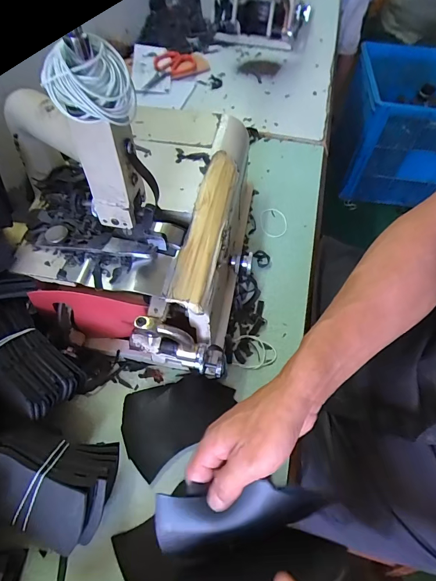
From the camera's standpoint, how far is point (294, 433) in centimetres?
27.0

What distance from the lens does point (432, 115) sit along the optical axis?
5.625ft

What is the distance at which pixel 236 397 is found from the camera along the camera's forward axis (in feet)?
1.444

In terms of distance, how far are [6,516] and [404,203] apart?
7.093 ft

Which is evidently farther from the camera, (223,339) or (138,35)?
(138,35)

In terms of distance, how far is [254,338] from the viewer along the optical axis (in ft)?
1.598

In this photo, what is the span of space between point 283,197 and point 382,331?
0.408 meters

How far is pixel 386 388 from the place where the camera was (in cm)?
35.7

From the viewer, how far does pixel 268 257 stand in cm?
56.9

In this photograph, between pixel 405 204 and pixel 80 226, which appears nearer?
pixel 80 226

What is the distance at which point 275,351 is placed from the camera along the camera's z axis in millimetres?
477

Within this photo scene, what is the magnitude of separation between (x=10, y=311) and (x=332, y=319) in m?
0.331

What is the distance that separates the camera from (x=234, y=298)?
520 mm

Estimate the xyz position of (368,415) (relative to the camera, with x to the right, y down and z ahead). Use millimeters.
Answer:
(161, 133, 372)

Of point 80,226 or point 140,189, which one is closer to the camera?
point 140,189

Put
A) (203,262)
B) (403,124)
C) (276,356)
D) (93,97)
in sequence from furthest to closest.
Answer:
(403,124), (276,356), (203,262), (93,97)

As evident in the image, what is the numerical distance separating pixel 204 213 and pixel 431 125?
1.815 meters

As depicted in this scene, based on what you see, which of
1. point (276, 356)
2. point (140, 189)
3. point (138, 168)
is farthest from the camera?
point (276, 356)

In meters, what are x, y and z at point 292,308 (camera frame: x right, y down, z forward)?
(0.111, 0.026, 0.519)

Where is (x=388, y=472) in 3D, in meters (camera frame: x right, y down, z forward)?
(0.168, 0.180, 0.343)

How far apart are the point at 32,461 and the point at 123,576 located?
0.479 ft

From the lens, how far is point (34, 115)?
34.5cm

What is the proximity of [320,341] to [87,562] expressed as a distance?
12.63 inches
